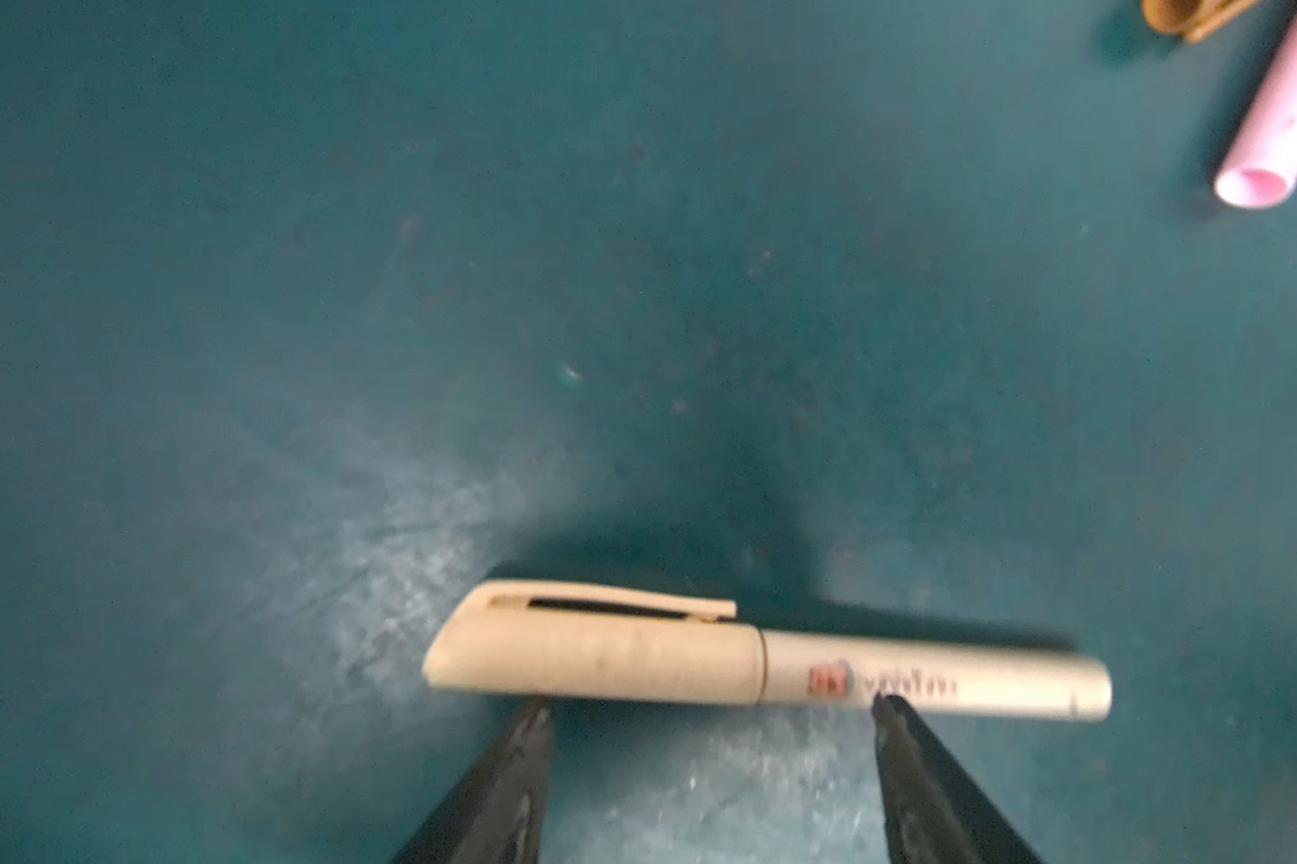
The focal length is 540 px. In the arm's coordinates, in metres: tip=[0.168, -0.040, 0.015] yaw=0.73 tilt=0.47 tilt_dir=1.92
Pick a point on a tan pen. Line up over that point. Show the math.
Tan pen: pixel (765, 668)
Spot straight below the gripper: (690, 694)
Offset right in the picture ≈ 0.012 m
Offset up in the picture ≈ 0.009 m
Picture right, in the arm's axes = (cos(yaw), sin(yaw)) = (cos(0.73), sin(0.73)) = (0.745, 0.667)
Picture up, in the arm's axes = (-sin(yaw), cos(yaw)) = (-0.667, 0.745)
Move = offset right × picture right + offset up × picture up = 0.012 × (0.745, 0.667) + 0.009 × (-0.667, 0.745) = (0.003, 0.015) m
Target = tip + move = (0.168, -0.040) + (0.003, 0.015) = (0.171, -0.025) m
Length of the move = √(0.003² + 0.015²) = 0.015 m
Already lined up (within 0.02 m)? 0.015 < 0.02, so yes
